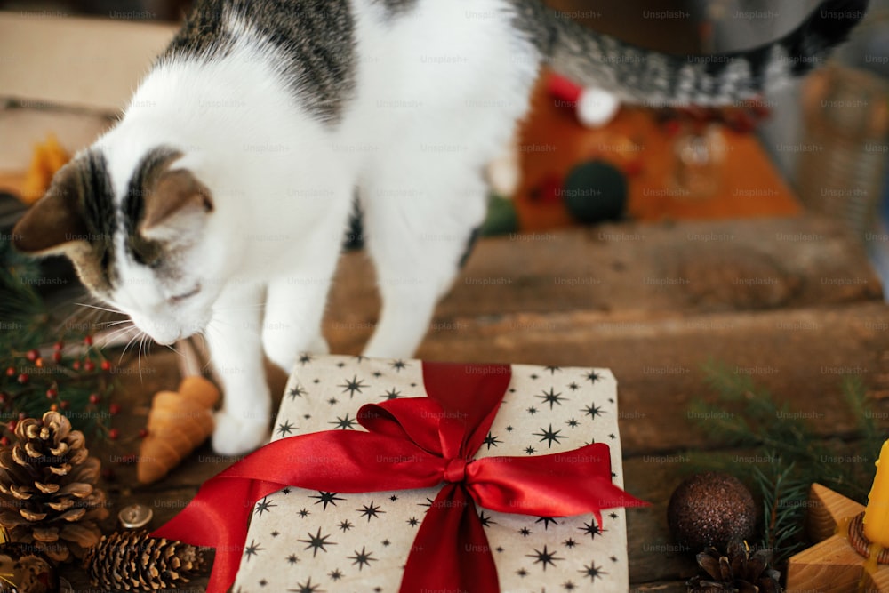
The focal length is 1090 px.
The real-world width of the green ball in background located at (595,192) is close to 6 cm.
End to end, the golden carrot ornament located at (177,420) spans about 10 cm.
The span of the golden carrot ornament located at (177,420) from edge to edge is 5 cm.
The width of the brown glitter ornament ball located at (711,511) is 6 cm.
Of the green ball in background located at (595,192) and the golden carrot ornament located at (177,420), the camera is farther from the green ball in background.
